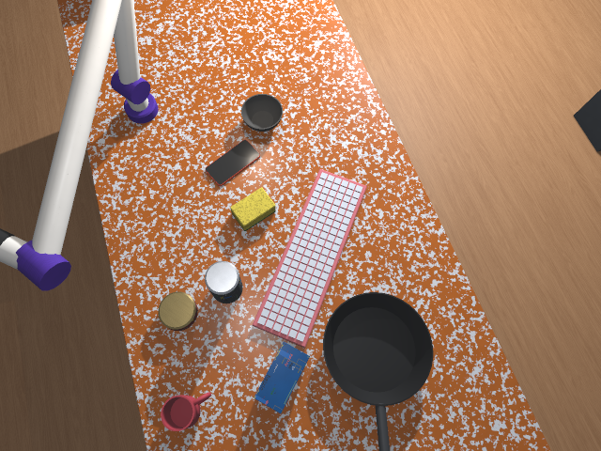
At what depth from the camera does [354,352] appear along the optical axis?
1.012 meters

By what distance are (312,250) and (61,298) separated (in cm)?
119.7

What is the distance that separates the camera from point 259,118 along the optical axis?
122.1cm

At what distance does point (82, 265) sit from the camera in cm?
179.0

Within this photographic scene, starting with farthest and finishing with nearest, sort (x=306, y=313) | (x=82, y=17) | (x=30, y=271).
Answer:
1. (x=82, y=17)
2. (x=306, y=313)
3. (x=30, y=271)

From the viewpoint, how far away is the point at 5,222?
1.841m

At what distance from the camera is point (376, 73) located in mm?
2186

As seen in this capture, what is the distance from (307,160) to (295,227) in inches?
7.87

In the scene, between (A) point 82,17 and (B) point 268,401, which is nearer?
(B) point 268,401

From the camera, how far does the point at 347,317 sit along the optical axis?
1.040 m

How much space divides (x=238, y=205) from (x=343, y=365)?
448 millimetres

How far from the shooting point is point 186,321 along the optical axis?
99.0cm

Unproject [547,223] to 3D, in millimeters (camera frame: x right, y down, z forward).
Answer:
(1051, -10, 1941)

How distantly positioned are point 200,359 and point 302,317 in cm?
24.8

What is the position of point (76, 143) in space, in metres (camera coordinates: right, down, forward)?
(-0.411, -0.151, 0.807)

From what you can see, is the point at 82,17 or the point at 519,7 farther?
the point at 519,7

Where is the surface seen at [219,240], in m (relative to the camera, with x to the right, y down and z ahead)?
(-0.201, 0.036, 1.098)

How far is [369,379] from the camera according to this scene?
99.4 centimetres

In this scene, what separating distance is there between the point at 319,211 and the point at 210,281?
0.330 m

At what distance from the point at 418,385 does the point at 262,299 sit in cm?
38.9

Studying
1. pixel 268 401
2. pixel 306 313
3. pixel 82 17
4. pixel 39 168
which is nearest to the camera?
pixel 268 401

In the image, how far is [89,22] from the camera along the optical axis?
834 mm
